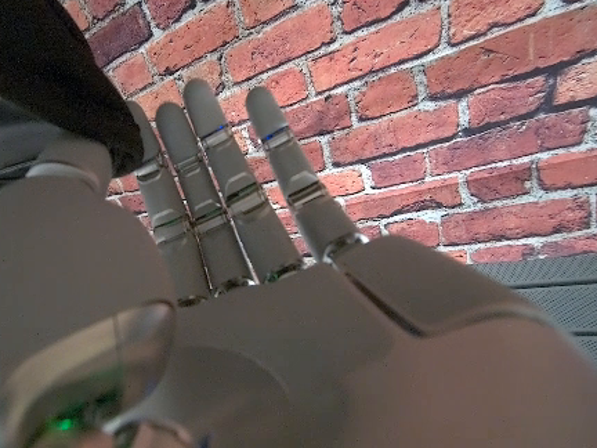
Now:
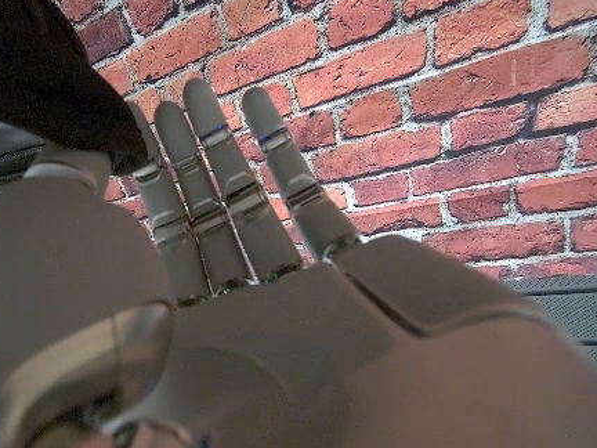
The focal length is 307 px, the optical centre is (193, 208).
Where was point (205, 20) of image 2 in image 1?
[221, 10]
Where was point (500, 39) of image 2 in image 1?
[517, 13]
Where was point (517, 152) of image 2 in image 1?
[538, 127]
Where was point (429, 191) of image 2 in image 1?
[447, 170]
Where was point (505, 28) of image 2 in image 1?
[520, 2]
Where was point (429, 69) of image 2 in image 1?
[444, 47]
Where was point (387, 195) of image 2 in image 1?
[404, 176]
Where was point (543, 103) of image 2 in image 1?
[563, 75]
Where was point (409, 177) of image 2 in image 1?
[427, 157]
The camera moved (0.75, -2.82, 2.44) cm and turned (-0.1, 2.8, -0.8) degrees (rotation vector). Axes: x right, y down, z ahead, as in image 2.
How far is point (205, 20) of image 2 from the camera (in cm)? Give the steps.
Same point in image 1: (221, 10)
Lens distortion: small, but non-square pixels can throw off triangulation
Depth ≈ 50.5 cm
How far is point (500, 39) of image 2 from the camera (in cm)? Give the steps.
Same point in image 1: (517, 13)
Lens distortion: small, but non-square pixels can throw off triangulation
Depth ≈ 40.8 cm
